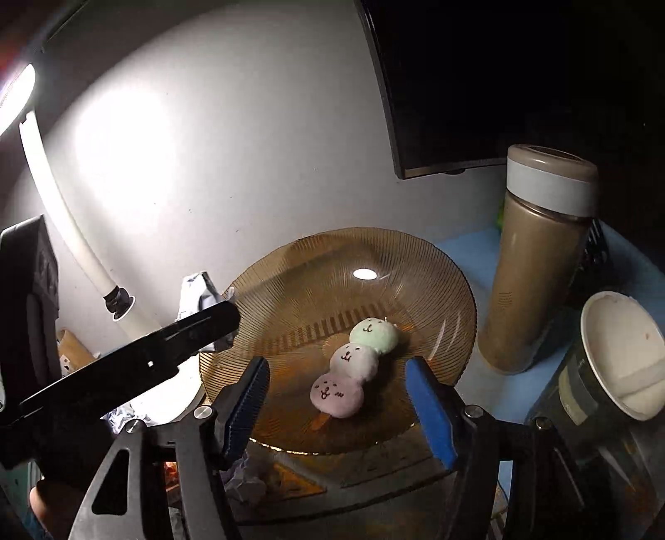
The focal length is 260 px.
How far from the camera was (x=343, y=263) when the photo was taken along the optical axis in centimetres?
34.8

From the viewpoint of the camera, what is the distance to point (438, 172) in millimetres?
206

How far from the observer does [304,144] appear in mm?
262

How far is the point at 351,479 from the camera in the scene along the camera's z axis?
17.8cm

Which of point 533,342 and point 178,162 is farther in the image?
point 178,162

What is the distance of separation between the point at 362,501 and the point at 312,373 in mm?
144

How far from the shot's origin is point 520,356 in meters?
0.188

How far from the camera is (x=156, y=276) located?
1.007 feet

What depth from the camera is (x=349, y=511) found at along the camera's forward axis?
0.157 metres

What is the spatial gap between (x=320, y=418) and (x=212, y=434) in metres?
0.160

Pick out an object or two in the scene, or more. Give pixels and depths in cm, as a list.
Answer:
- brown flask (536,266): 13.3 cm
- plush dumpling skewer (353,366): 22.7 cm

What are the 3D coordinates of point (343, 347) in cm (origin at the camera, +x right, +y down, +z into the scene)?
(0.8, 5.2, 25.2)

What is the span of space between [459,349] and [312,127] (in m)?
0.276

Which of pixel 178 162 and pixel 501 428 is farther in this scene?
pixel 178 162

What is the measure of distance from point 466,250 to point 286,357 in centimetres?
30.7

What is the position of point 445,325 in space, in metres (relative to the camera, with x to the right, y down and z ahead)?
(0.103, 0.029, 0.223)

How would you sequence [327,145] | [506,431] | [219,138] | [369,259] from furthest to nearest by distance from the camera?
[369,259] > [327,145] > [219,138] > [506,431]

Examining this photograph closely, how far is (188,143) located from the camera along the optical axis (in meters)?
0.221
